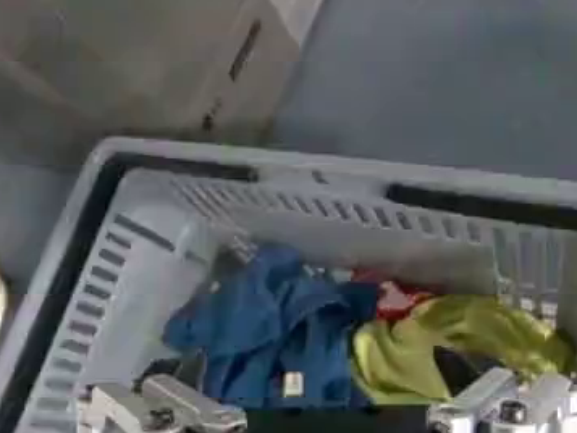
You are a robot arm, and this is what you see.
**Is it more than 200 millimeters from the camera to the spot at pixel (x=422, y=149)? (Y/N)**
Y

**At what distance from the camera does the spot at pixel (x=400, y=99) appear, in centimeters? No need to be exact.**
about 42 centimeters

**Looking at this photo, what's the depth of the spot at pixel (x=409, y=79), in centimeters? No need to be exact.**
about 42 centimeters

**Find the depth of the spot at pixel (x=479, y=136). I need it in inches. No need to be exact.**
about 15 inches

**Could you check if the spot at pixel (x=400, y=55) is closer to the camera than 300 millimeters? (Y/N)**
N

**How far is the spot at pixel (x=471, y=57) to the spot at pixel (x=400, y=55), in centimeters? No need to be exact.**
about 6 centimeters

